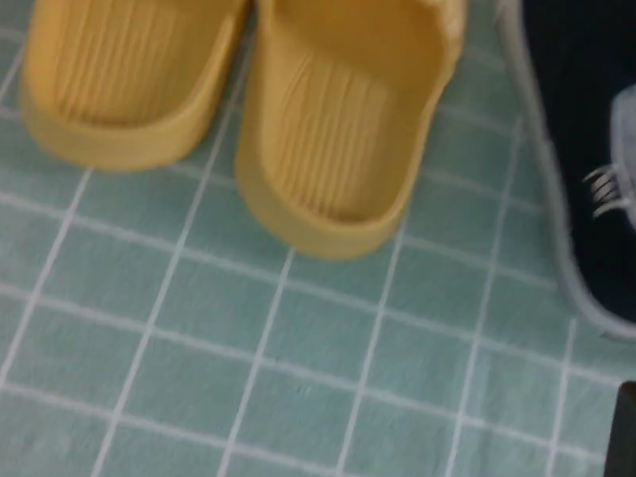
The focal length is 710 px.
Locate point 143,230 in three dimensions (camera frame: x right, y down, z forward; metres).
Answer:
(-0.078, -0.003, 0.331)

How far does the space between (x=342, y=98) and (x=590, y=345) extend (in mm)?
172

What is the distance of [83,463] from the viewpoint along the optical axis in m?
0.301

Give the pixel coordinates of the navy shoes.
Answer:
[634,166]

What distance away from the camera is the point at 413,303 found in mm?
337

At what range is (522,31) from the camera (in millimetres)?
371

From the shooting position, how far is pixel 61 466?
29.9 cm

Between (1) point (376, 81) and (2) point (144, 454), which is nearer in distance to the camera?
(2) point (144, 454)

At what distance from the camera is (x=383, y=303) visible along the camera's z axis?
1.099 feet

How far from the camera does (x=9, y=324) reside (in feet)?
1.026

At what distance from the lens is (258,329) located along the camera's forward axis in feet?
1.064

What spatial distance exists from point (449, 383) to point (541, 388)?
46 millimetres

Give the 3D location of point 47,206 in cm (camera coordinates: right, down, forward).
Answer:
(-11.8, -1.4, 32.9)

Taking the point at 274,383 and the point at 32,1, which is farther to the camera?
the point at 32,1

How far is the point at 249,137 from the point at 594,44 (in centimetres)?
16.7

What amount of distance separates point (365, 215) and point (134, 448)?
0.140m

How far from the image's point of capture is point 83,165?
1.105ft
